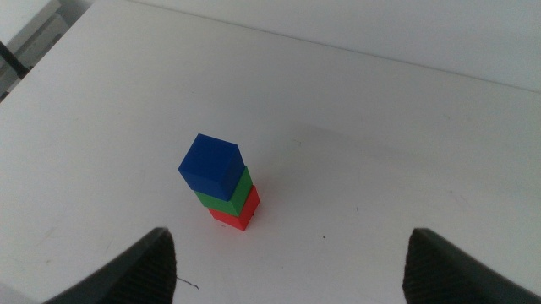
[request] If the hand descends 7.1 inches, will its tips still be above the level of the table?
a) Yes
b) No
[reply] a
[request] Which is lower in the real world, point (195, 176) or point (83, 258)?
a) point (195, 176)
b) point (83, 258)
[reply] b
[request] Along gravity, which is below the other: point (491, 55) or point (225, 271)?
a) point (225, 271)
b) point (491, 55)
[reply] a
